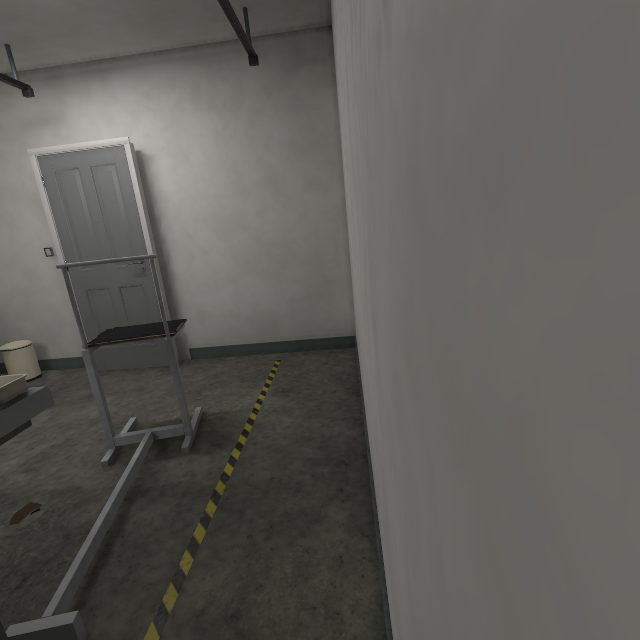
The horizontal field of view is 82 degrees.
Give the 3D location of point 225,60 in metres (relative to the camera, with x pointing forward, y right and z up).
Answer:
(2.995, -0.775, 2.128)

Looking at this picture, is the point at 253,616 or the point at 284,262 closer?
the point at 253,616

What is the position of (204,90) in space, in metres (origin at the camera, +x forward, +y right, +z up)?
(3.062, -0.969, 1.924)

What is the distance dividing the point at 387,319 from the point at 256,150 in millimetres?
3152

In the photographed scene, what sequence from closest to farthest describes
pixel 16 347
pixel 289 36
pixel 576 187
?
pixel 576 187
pixel 289 36
pixel 16 347

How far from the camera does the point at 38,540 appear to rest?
1583 millimetres

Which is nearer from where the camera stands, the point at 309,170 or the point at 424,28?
the point at 424,28

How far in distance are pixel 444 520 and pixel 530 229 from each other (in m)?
0.19

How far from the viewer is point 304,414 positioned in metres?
2.41

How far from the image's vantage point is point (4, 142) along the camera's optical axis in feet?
10.71

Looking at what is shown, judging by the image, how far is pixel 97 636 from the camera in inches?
46.02

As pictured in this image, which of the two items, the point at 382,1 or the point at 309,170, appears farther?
the point at 309,170

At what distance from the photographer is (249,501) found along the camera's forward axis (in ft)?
5.52

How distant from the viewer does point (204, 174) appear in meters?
3.24

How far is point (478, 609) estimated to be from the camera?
0.16 m

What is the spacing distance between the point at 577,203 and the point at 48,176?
4.10 metres

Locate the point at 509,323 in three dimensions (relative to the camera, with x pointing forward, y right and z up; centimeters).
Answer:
(10.4, 5.4, -0.1)

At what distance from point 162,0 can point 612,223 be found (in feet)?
10.78

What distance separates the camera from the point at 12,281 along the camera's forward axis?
3.61 m

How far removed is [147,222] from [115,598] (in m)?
2.84

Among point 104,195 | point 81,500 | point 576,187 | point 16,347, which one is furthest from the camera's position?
point 16,347

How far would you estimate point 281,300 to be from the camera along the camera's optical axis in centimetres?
349.7

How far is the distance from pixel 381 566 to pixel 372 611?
13.7cm
